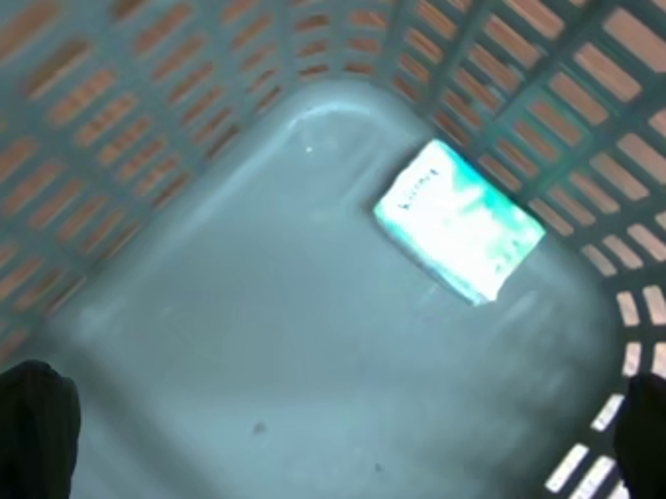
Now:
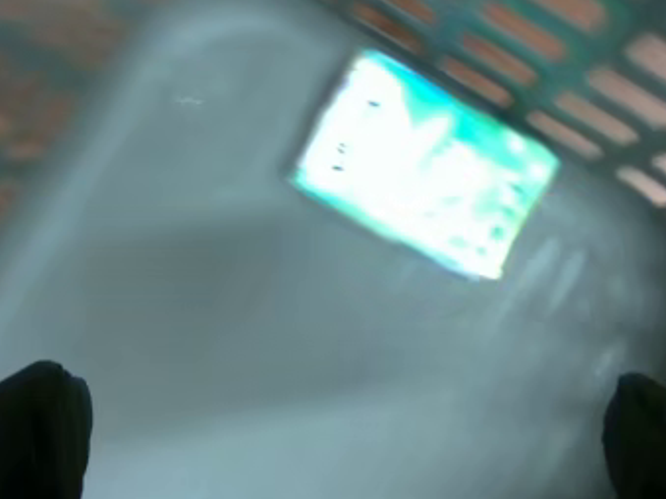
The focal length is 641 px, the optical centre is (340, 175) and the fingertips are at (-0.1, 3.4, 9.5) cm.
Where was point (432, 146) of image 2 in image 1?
[466, 205]
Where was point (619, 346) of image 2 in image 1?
[567, 373]
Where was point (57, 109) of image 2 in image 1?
[225, 140]
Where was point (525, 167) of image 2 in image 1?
[523, 231]
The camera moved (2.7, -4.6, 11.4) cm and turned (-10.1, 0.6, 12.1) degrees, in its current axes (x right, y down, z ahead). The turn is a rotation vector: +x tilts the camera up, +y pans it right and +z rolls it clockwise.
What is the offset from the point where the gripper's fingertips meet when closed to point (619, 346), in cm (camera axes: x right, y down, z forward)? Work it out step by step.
Match in image 1: (567, 373)
Lens distortion: small
Without the rotation = (567, 373) rotated by (10.1, -0.6, -12.1) degrees = (576, 206)
Parallax in y = 206 - 346 = -140 px
Pixels from centre = 206 - 175 = 31 px
Depth = (focal length * move down - pixels from centre * move ahead) / parallax = (641 * (-4.6) - 31 * 11.4) / (-140) = (-2948.6 - 353.4) / (-140) = -3302 / (-140) = 23.6 cm
Right of the camera: about 10.4 cm
Down from the camera: about 6.4 cm
From the fingertips = (right, down, depth) - fingertips = (10.4, 6.4, 23.6) - (-0.1, 3.4, 9.5) = (10.5, 3.0, 14.1) cm
If I closed now, would that point be between the fingertips? no
